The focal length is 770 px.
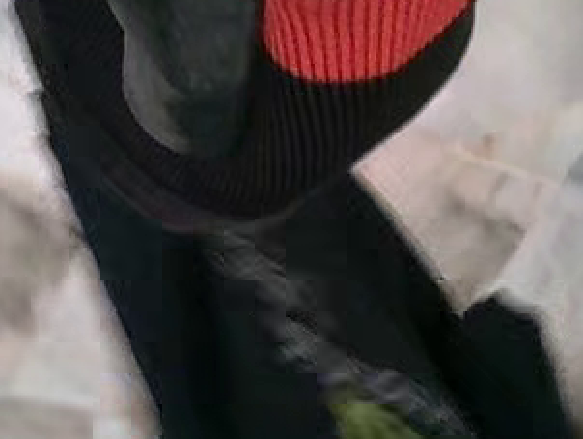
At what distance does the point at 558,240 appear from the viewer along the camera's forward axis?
1213 mm

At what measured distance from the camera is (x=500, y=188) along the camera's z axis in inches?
43.65

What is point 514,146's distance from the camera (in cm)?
106.8

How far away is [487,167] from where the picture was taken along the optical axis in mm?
1075

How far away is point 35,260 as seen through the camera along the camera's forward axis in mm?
936

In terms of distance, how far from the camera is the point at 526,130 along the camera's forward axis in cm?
105.8

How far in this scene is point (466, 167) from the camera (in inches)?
41.85

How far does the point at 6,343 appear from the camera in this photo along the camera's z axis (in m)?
1.001

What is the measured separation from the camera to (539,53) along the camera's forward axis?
3.240 ft
